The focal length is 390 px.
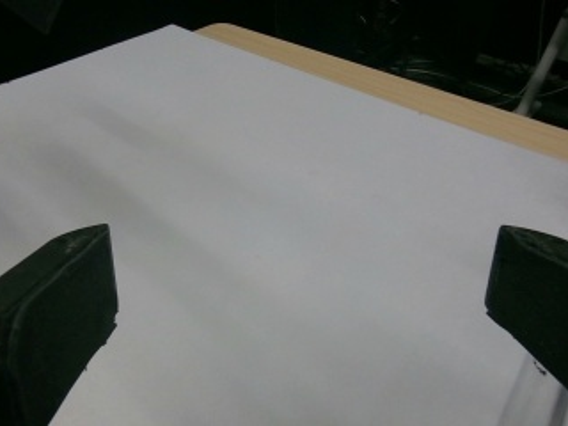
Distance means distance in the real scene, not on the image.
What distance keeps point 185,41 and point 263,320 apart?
435 mm

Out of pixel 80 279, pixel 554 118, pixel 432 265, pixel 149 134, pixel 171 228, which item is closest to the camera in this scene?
pixel 80 279

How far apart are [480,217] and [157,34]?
486mm

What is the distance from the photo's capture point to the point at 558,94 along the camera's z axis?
166.5 centimetres

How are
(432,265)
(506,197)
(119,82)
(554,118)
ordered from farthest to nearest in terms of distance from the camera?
1. (554,118)
2. (119,82)
3. (506,197)
4. (432,265)

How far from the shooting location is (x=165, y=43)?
516mm

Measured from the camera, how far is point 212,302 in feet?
0.768

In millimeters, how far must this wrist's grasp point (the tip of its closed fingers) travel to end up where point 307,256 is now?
150

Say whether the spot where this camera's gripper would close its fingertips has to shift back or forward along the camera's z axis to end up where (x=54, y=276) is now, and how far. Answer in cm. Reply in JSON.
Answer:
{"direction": "back", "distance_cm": 5.0}

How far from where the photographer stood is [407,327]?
0.736 feet

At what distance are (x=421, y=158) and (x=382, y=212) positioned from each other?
3.05 inches

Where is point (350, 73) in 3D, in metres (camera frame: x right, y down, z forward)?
(0.083, -0.176, 0.491)

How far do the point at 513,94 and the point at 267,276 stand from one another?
1.800m

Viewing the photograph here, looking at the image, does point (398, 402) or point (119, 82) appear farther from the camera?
point (119, 82)

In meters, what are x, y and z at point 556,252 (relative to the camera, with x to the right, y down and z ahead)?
(0.053, 0.008, 0.077)

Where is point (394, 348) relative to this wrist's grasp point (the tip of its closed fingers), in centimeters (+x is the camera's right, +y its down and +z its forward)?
(5.7, 6.9, 10.2)

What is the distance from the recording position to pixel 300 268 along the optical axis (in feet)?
0.829

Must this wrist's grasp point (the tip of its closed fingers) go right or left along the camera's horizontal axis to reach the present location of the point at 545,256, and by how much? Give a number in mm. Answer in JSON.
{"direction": "right", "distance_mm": 47}

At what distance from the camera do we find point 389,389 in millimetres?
199

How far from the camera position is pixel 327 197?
0.301 metres

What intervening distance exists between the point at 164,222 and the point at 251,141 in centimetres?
11.9

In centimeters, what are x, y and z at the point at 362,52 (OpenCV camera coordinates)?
(34.6, -70.8, 171.0)

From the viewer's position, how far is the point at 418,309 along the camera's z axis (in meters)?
0.232

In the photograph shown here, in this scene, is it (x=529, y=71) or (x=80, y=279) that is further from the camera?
(x=529, y=71)

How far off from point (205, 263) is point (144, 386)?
83 millimetres

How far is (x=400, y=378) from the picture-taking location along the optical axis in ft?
0.667

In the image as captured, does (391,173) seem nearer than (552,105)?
Yes
